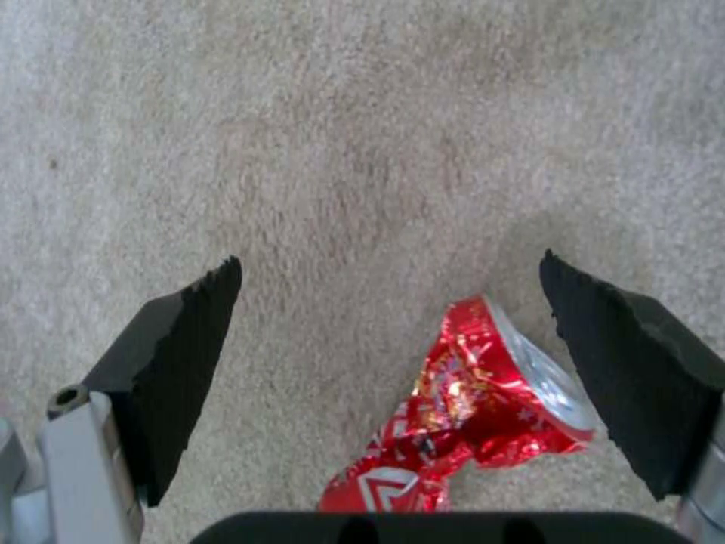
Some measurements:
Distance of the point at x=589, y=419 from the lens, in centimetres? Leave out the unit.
13.6
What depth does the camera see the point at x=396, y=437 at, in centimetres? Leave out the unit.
17.0
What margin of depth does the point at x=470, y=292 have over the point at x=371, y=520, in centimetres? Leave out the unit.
13.4
